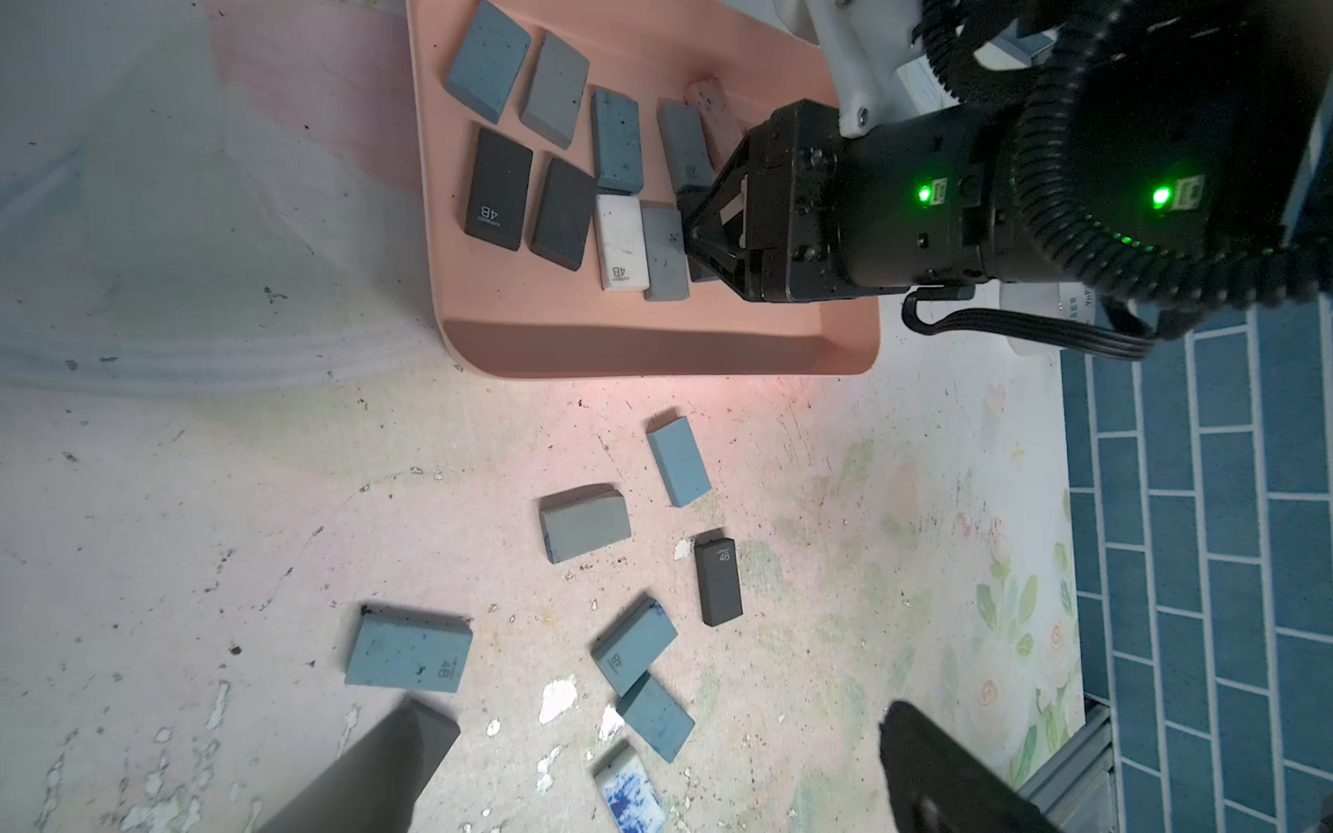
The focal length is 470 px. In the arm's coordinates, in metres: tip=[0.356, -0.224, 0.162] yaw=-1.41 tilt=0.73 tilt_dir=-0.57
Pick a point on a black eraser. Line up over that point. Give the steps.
Black eraser: pixel (571, 189)
Going straight down, the gripper lands at: (490, 575)
Offset right in the image ≈ 0.032 m
Offset up in the image ≈ 0.179 m
Image right, in the arm's axes = (cos(yaw), sin(yaw)) = (cos(-1.41), sin(-1.41)) = (0.160, -0.987)
Image up, in the arm's axes = (-sin(yaw), cos(yaw)) = (0.987, 0.160)
Move = offset right × image right + offset up × image up = 0.032 × (0.160, -0.987) + 0.179 × (0.987, 0.160) = (0.182, -0.003) m
Target = tip + move = (0.356, -0.224) + (0.182, -0.003) = (0.538, -0.227) m
Distance to move = √(0.182² + (-0.003)²) = 0.182 m
Lined up before moving (within 0.02 m)? 0.182 ≥ 0.02, so no
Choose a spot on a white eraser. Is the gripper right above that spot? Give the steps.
White eraser: pixel (618, 209)
Going straight down, the gripper lands at: (490, 575)
Offset right in the image ≈ 0.058 m
Offset up in the image ≈ 0.175 m
Image right, in the arm's axes = (cos(yaw), sin(yaw)) = (cos(-1.41), sin(-1.41)) = (0.160, -0.987)
Image up, in the arm's axes = (-sin(yaw), cos(yaw)) = (0.987, 0.160)
Move = offset right × image right + offset up × image up = 0.058 × (0.160, -0.987) + 0.175 × (0.987, 0.160) = (0.182, -0.029) m
Target = tip + move = (0.356, -0.224) + (0.182, -0.029) = (0.538, -0.253) m
Distance to move = √(0.182² + (-0.029)²) = 0.184 m
Lined up (within 0.02 m)? 0.184 ≥ 0.02, so no
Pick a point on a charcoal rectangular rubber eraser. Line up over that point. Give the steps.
Charcoal rectangular rubber eraser: pixel (497, 200)
Going straight down, the gripper lands at: (490, 575)
Offset right in the image ≈ -0.004 m
Offset up in the image ≈ 0.163 m
Image right, in the arm's axes = (cos(yaw), sin(yaw)) = (cos(-1.41), sin(-1.41)) = (0.160, -0.987)
Image up, in the arm's axes = (-sin(yaw), cos(yaw)) = (0.987, 0.160)
Move = offset right × image right + offset up × image up = -0.004 × (0.160, -0.987) + 0.163 × (0.987, 0.160) = (0.160, 0.030) m
Target = tip + move = (0.356, -0.224) + (0.160, 0.030) = (0.516, -0.194) m
Distance to move = √(0.160² + 0.030²) = 0.163 m
Lined up before moving (within 0.02 m)? 0.163 ≥ 0.02, so no
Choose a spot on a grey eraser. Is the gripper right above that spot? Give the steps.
Grey eraser: pixel (548, 116)
Going straight down, the gripper lands at: (490, 575)
Offset right in the image ≈ 0.020 m
Offset up in the image ≈ 0.210 m
Image right, in the arm's axes = (cos(yaw), sin(yaw)) = (cos(-1.41), sin(-1.41)) = (0.160, -0.987)
Image up, in the arm's axes = (-sin(yaw), cos(yaw)) = (0.987, 0.160)
Move = offset right × image right + offset up × image up = 0.020 × (0.160, -0.987) + 0.210 × (0.987, 0.160) = (0.210, 0.014) m
Target = tip + move = (0.356, -0.224) + (0.210, 0.014) = (0.566, -0.210) m
Distance to move = √(0.210² + 0.014²) = 0.210 m
Lined up (within 0.02 m)? 0.210 ≥ 0.02, so no
